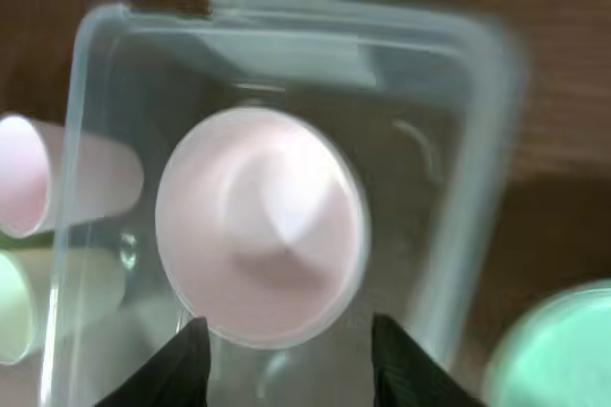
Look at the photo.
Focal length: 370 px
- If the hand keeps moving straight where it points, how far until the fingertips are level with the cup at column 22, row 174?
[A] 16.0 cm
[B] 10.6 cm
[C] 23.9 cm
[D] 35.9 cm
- A
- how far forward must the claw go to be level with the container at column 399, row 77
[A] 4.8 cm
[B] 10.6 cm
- B
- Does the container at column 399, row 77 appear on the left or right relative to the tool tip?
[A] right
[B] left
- A
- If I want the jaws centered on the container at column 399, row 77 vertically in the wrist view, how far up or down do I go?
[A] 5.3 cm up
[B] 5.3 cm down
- A
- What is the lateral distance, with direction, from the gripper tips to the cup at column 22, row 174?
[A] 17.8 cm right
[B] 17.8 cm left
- B
